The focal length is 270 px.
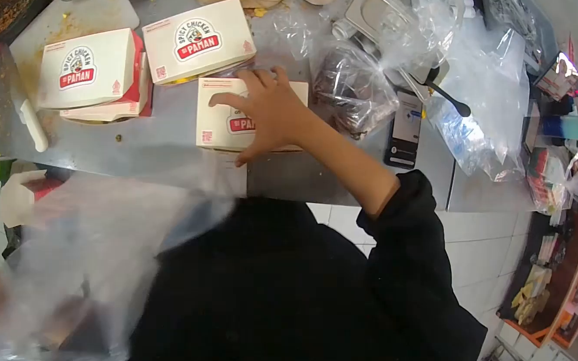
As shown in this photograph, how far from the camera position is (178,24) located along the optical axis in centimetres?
34.9

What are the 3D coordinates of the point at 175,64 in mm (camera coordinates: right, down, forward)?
(-172, -181, 359)

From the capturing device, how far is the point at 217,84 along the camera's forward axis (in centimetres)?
38.0

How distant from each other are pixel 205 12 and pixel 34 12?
45.6 cm

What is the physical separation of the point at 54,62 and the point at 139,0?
0.729 feet

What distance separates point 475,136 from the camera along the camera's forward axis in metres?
0.511

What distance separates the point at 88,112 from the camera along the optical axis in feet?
1.125

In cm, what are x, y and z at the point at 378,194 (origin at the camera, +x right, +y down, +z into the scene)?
(11.7, 2.0, 33.4)

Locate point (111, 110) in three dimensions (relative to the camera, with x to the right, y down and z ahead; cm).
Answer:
(-27.9, -11.1, 34.6)

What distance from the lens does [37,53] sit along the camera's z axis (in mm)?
334

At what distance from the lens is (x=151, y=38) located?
346mm

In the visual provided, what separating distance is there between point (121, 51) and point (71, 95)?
104 mm

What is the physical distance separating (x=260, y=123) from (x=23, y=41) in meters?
0.615

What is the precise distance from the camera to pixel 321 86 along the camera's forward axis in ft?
1.333

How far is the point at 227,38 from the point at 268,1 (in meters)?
0.125

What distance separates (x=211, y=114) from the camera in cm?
38.5

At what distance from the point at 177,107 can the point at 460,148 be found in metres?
0.620

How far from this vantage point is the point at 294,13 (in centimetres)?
43.7
